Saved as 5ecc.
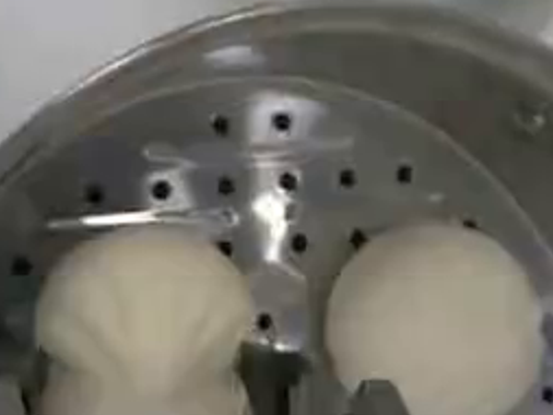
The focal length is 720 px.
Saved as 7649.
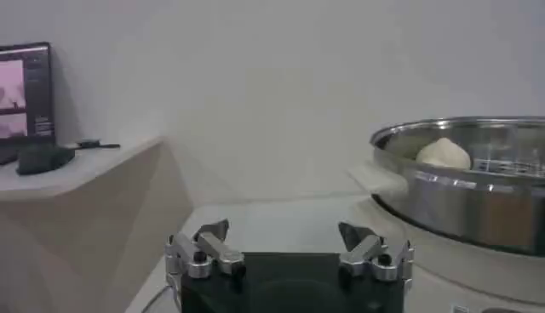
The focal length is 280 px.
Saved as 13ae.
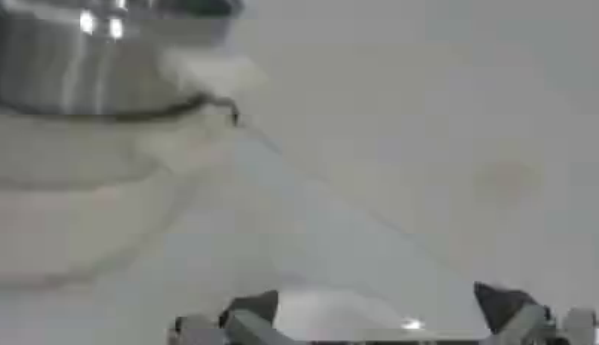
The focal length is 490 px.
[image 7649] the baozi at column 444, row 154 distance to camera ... 42.1cm
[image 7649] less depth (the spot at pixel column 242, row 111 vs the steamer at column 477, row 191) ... the steamer at column 477, row 191
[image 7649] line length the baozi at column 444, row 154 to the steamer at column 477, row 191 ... 18.9cm
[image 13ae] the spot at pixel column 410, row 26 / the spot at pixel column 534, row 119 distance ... 18.5cm
